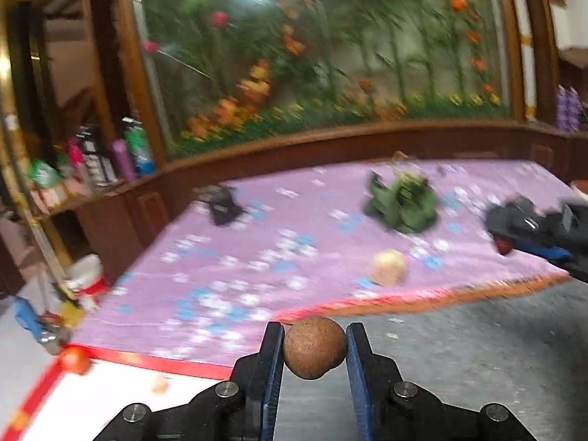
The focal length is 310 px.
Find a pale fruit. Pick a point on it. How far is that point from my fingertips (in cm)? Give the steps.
Where the fingertips would meet: pixel (312, 340), depth ≈ 13.1 cm
Pale fruit: pixel (388, 267), depth ≈ 33.3 cm
Ahead = object depth − fingertip depth = 33.3 − 13.1 = 20.2 cm
Right of the fingertips ≈ 8.4 cm
Down from the fingertips ≈ -2.7 cm
Distance = √(ahead² + right² + down²) = √(20.2² + 8.4² + (-2.7)²) = 22.0 cm
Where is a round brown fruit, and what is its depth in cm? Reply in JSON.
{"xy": [315, 348], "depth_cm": 10.4}
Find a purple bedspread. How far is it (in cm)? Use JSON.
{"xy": [238, 279], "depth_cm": 40.9}
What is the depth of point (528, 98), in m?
1.160
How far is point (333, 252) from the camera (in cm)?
42.2
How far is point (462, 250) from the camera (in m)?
0.373
